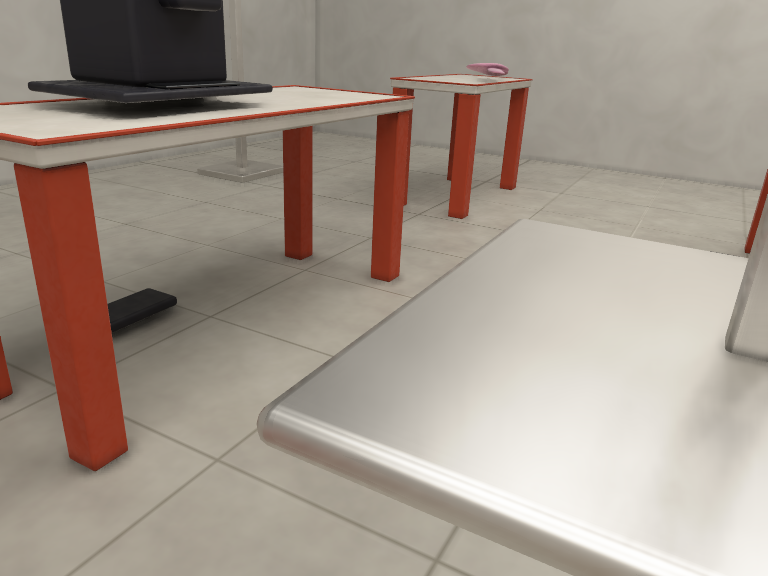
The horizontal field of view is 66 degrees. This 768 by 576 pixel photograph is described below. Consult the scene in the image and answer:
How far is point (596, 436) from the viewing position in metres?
0.23

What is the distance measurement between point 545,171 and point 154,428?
171.59 inches

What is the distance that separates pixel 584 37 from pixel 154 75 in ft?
15.00

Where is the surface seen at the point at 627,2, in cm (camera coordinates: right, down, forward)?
(200.9, -235.5, 492.1)

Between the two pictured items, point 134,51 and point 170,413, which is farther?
point 170,413

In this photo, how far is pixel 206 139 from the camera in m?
1.49

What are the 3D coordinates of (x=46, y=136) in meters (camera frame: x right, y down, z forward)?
(-0.673, -0.302, 1.190)

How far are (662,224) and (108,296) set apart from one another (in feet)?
10.49

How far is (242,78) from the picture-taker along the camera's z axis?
14.100 ft

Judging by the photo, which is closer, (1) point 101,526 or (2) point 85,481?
(1) point 101,526

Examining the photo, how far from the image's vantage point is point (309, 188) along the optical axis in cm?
277.1

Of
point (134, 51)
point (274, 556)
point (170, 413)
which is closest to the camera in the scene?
point (274, 556)

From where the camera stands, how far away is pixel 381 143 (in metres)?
2.44

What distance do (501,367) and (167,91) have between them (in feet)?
4.89

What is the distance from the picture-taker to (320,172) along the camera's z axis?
4728 millimetres

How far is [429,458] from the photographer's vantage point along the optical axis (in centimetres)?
21.4

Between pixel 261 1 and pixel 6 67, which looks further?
pixel 261 1

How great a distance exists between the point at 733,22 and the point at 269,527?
5143mm

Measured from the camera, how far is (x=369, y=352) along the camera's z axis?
0.28m

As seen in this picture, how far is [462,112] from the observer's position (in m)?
3.43

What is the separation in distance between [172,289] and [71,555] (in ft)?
4.55

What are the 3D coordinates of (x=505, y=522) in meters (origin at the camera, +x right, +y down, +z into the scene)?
(0.040, 0.076, 0.194)

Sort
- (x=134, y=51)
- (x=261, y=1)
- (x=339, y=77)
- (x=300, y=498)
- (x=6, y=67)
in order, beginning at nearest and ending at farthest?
(x=300, y=498) → (x=134, y=51) → (x=6, y=67) → (x=261, y=1) → (x=339, y=77)
